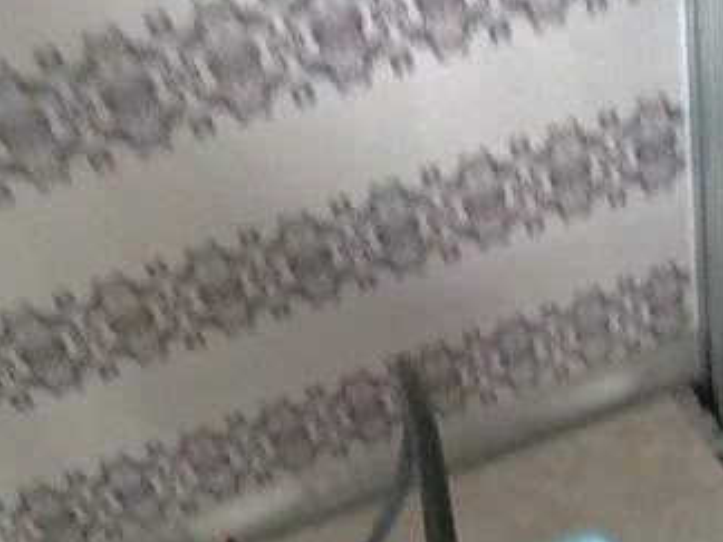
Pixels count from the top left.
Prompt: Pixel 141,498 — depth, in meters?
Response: 0.643

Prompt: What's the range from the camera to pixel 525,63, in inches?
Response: 21.1

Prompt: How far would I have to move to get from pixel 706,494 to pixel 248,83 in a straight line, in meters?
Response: 0.400

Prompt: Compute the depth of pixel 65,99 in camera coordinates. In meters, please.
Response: 0.500

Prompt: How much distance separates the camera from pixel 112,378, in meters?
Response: 0.590

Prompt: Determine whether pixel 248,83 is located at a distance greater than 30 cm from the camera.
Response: yes

